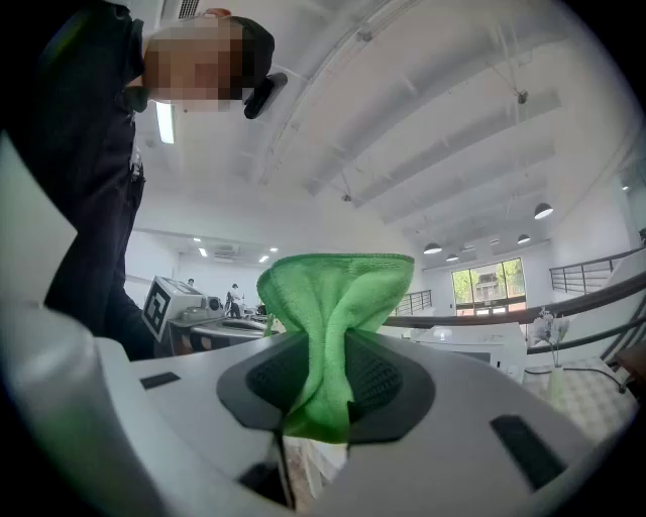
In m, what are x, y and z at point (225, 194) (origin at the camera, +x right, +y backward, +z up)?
(-1.905, -2.507, 1.200)

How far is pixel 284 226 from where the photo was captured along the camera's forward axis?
3018 mm

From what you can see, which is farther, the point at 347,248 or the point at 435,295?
the point at 435,295

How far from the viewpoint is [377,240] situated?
14.033 feet

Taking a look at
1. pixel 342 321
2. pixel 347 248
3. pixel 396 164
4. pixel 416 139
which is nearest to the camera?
pixel 342 321

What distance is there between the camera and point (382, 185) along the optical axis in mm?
3251

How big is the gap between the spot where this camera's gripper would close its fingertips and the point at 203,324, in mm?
150

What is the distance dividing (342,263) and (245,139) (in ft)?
9.094

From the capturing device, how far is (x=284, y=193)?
3079 millimetres

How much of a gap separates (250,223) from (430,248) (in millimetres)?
4175

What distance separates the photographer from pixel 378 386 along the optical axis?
0.067 meters

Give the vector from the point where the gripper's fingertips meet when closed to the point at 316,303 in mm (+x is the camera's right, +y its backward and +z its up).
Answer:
(1, -2, 19)

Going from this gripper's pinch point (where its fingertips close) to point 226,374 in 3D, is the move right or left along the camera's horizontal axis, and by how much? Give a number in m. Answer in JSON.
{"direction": "left", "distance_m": 0.035}

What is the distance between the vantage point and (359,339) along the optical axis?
8.9 cm

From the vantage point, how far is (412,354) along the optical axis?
63mm

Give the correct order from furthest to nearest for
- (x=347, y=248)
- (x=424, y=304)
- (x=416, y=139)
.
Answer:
(x=424, y=304)
(x=347, y=248)
(x=416, y=139)

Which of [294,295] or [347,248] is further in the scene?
[347,248]

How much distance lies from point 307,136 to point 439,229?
15.994 feet

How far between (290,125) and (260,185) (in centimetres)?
146.0

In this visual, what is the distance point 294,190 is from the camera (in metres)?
3.192

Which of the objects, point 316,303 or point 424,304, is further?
point 424,304

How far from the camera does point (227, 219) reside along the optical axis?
8.211ft

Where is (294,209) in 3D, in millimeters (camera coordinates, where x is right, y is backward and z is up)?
(-659, -3150, 1015)

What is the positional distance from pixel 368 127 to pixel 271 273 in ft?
9.365

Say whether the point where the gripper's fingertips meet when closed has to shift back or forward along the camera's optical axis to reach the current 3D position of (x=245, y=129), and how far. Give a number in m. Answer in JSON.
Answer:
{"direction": "forward", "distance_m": 1.573}

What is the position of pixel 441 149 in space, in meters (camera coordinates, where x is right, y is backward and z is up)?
(2.270, -2.181, 2.088)

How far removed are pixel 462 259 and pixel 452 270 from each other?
2.044ft
